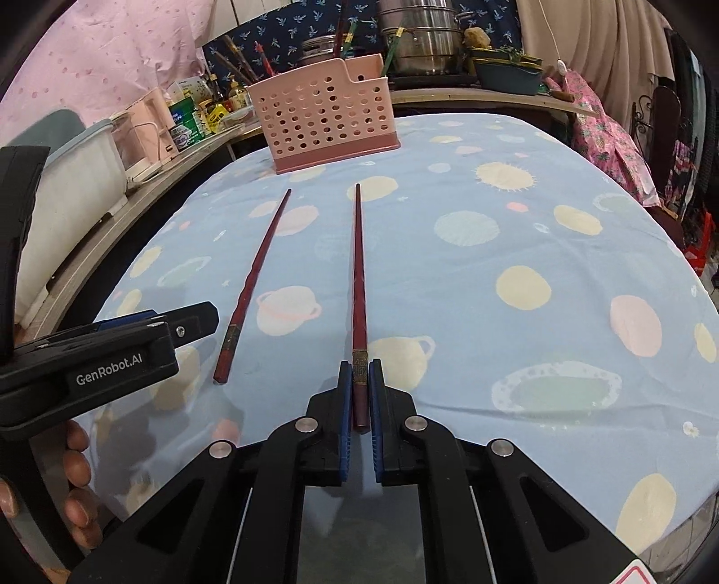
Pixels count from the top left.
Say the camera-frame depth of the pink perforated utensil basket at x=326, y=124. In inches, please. 12.4 in.
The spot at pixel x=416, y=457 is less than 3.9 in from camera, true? Yep.
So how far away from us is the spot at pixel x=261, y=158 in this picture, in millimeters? 477 mm.
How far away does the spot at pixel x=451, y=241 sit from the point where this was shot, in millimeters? 186 mm.
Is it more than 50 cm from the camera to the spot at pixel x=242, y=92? Yep.
